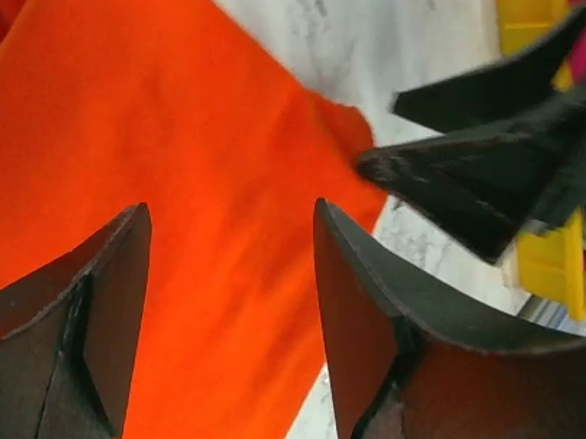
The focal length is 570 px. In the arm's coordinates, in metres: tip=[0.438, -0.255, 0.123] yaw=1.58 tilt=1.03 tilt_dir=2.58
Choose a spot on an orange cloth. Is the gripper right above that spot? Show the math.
Orange cloth: pixel (128, 174)
Spot straight below the gripper: (101, 190)
Error right in the image ≈ 0.012 m
Error up in the image ≈ 0.005 m
Image right, in the arm's axes = (cos(yaw), sin(yaw)) = (cos(1.58), sin(1.58)) = (-0.009, 1.000)
Image up, in the arm's axes = (-sin(yaw), cos(yaw)) = (-1.000, -0.009)
Move = error right × image right + error up × image up = 0.012 × (-0.009, 1.000) + 0.005 × (-1.000, -0.009) = (-0.005, 0.012) m
Goal = tip + move = (0.438, -0.255) + (-0.005, 0.012) = (0.433, -0.243) m
Length of the move = √((-0.005)² + 0.012²) = 0.013 m
Lined up (within 0.02 m)? 0.013 < 0.02, so yes
